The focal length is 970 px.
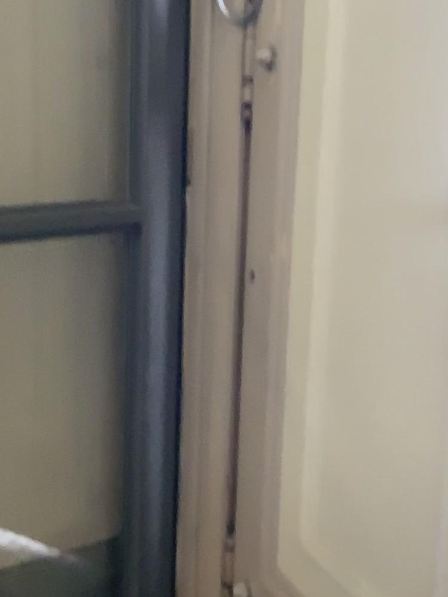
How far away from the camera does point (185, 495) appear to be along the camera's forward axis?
2587 mm

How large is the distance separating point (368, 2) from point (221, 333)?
938 mm

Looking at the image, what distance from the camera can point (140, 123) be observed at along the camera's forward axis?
2.32 metres

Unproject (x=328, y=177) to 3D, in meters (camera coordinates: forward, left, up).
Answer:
(1.95, -0.21, 0.25)

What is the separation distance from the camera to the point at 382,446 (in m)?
1.85

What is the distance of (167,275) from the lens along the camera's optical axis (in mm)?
2371

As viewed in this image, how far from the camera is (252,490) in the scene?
234 centimetres

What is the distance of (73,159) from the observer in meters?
2.42

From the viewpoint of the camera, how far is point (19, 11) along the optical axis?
2249mm

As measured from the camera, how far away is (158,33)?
7.35ft

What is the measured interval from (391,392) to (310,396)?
0.29 m

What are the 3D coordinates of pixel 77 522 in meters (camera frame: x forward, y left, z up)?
(2.67, 0.40, -0.60)

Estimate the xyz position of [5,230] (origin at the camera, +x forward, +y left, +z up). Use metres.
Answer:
(2.09, 0.47, 0.15)

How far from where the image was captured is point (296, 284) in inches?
80.5
